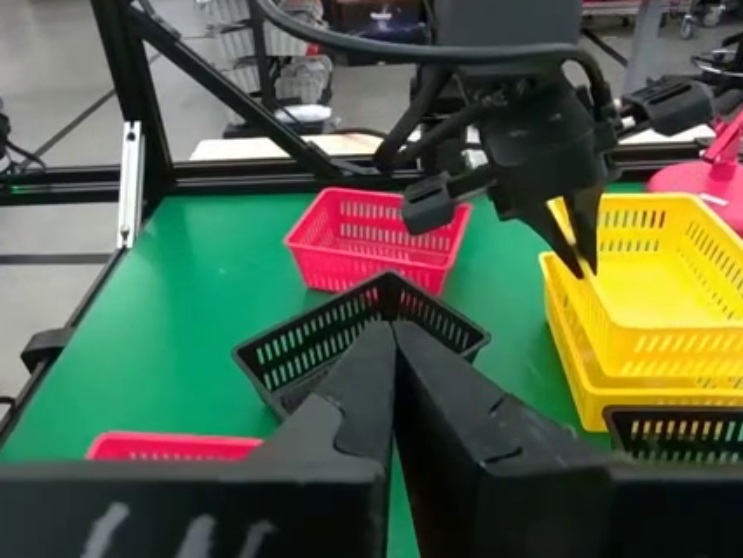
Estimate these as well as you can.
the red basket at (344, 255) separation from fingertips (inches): 14.4
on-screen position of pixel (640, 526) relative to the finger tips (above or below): below
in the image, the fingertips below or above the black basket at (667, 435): above
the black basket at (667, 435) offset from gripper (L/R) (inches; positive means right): 7.3
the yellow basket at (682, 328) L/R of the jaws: right
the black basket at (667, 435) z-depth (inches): 13.0
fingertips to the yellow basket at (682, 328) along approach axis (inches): 7.1
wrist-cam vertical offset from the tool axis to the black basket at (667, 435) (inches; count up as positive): -6.5
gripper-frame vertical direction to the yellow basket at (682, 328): down
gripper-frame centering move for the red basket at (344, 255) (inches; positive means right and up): (-0.2, -4.7)
